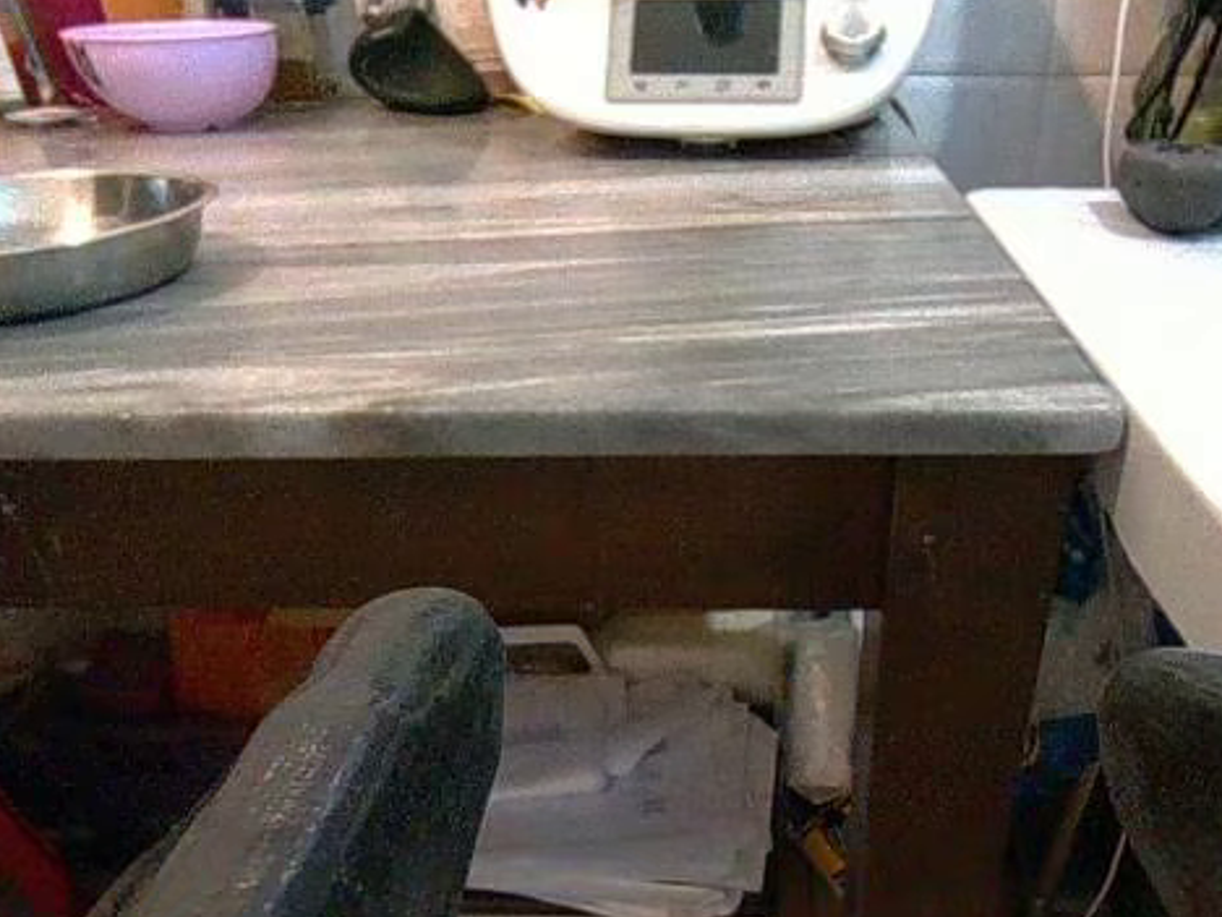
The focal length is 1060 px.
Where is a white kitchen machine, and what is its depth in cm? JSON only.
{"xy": [695, 56], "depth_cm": 65.2}
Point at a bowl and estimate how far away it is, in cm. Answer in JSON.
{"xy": [173, 56], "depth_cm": 72.4}
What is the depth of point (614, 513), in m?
0.356
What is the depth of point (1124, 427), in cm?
33.8
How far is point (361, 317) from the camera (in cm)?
40.3
